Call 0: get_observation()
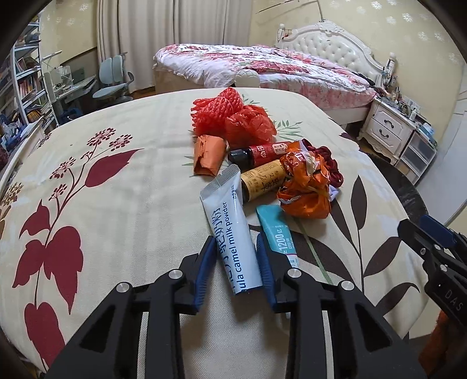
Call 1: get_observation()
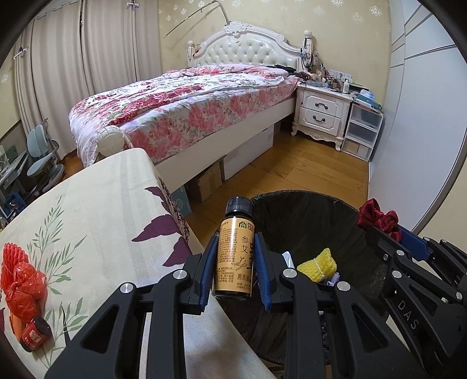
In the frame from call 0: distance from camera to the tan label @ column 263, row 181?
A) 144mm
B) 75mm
A
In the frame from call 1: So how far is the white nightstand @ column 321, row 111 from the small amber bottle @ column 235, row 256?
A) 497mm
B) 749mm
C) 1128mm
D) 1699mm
D
